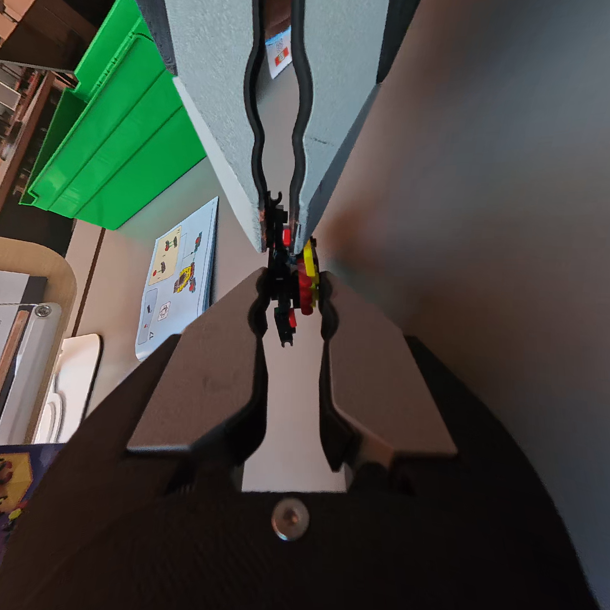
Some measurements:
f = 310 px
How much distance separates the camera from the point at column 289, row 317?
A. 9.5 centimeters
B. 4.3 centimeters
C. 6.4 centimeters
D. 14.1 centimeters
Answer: D. 14.1 centimeters
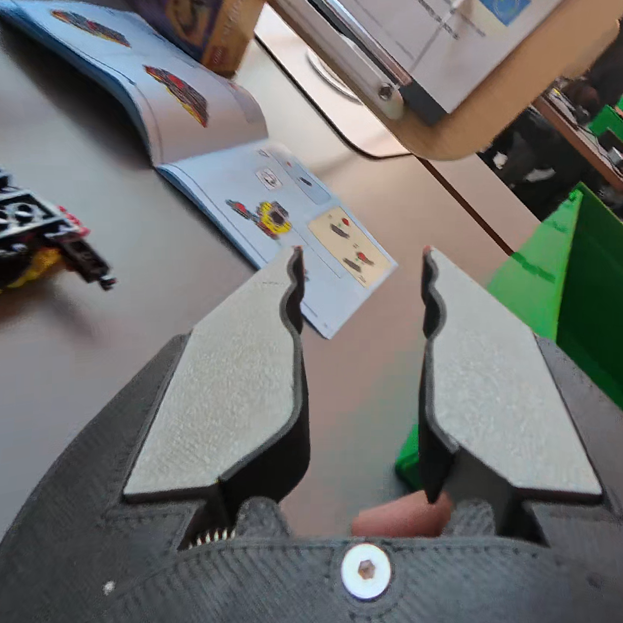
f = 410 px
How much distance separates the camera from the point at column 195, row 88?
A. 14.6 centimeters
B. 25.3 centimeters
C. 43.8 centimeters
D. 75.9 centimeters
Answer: B. 25.3 centimeters
